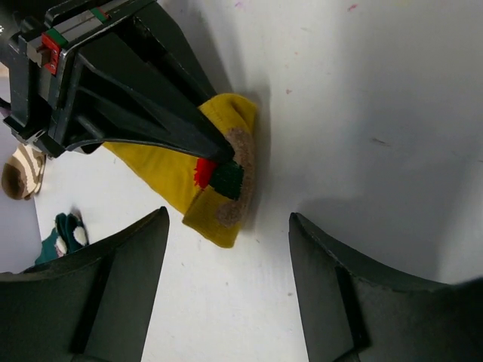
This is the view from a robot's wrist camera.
**Question:** Can you tell me the distance from the gripper's fingers to the mustard yellow sock? Answer in inches.
**Answer:** 0.4 in

